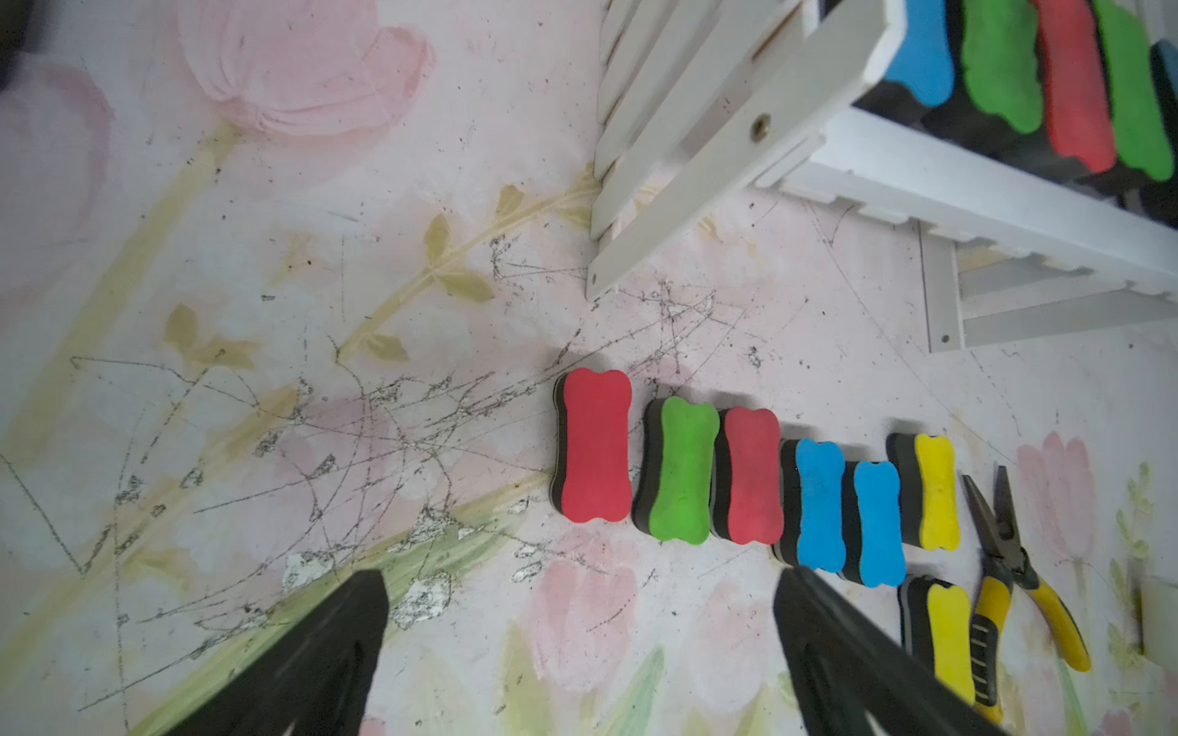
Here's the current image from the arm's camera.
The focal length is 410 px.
[request] Please determine how far apart the mat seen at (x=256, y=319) and the red eraser seen at (x=594, y=446) are. Measure in inches.
[reply] 6.5
[request] width of the red eraser in inches?
[reply] 1.4
